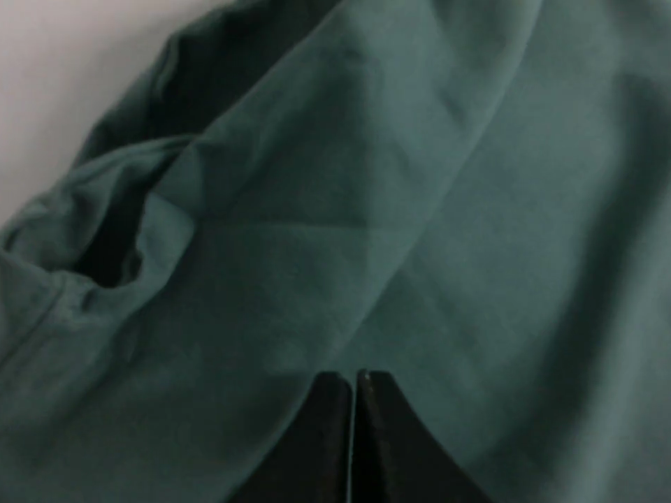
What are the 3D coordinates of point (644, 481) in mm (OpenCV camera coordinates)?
(95, 71, 193)

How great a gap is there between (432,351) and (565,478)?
0.054 metres

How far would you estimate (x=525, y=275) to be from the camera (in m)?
0.189

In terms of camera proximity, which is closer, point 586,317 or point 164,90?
point 164,90

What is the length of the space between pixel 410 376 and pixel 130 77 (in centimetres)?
10.9

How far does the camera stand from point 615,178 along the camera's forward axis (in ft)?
0.643

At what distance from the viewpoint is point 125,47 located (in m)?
0.158

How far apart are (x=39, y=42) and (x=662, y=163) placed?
0.591ft

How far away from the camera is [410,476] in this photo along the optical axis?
0.079 metres

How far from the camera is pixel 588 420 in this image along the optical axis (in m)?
0.185

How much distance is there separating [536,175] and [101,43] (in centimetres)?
12.6

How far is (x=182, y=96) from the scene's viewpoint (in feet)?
0.540

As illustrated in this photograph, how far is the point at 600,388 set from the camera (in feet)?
0.616

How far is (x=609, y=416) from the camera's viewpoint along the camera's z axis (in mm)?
188

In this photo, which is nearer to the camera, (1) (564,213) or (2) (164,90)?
(2) (164,90)

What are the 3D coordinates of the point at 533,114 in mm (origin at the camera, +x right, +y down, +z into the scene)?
(60, -41, 191)

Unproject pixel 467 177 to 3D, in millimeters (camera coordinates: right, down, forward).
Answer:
(39, -22, 185)

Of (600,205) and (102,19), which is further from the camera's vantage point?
(600,205)

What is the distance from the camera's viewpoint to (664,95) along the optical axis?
197 mm

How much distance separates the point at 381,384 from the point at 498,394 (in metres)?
0.089
